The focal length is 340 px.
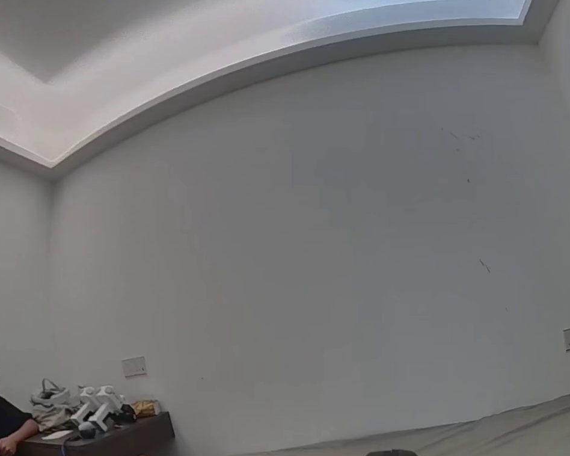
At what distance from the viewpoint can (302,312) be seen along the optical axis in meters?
1.445

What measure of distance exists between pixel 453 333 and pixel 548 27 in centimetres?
173.0

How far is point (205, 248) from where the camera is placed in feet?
5.524

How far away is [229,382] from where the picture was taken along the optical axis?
1.479m

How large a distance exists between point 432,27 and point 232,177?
1.250m

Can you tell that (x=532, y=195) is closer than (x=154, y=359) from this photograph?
Yes

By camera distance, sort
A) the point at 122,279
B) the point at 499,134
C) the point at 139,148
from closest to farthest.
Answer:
the point at 499,134
the point at 122,279
the point at 139,148

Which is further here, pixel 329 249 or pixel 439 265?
pixel 329 249

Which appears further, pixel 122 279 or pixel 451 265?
pixel 122 279

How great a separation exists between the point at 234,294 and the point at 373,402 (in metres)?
0.786

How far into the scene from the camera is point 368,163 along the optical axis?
60.12 inches

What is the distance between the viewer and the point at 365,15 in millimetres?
1677

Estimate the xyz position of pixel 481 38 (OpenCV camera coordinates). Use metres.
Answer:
(0.943, -1.099, 1.495)

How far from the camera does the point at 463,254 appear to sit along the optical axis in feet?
4.219

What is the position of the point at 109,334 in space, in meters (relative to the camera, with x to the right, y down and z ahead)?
(-1.046, 0.531, 1.789)

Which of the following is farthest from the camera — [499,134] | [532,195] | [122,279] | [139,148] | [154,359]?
[139,148]

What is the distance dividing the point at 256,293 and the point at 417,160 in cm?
94.0

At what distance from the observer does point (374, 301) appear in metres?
1.356

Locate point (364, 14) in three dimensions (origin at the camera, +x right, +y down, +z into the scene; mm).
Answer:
(337, -1209, 1682)

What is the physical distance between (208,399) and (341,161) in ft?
4.187

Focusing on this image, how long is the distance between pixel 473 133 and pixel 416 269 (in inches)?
28.28

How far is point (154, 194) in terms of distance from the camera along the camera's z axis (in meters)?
1.891

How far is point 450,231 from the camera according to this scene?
1.329m
